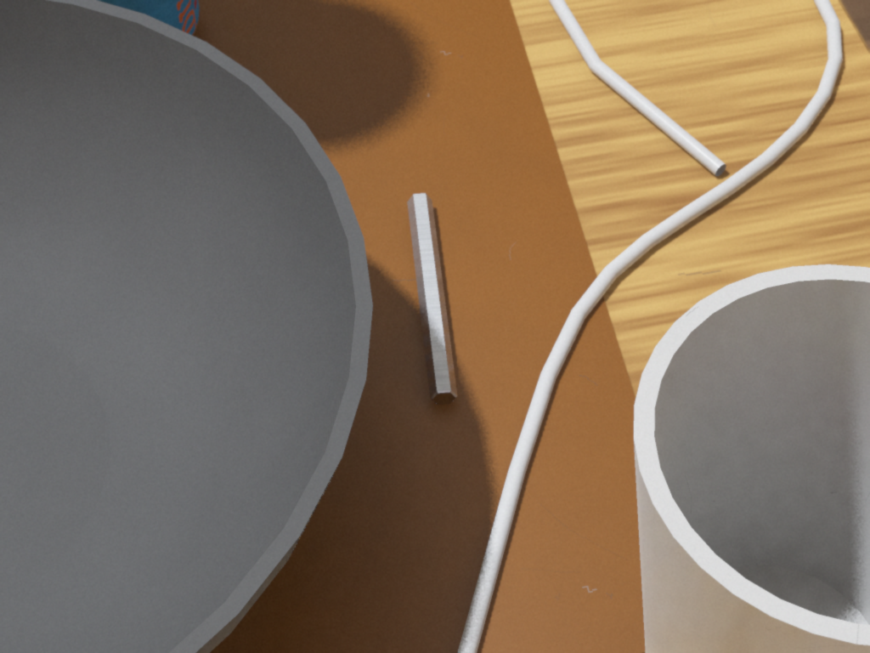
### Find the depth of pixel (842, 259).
About 34.4 centimetres.

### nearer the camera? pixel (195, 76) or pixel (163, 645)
Pixel (163, 645).

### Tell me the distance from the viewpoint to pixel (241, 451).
About 29.4 centimetres.

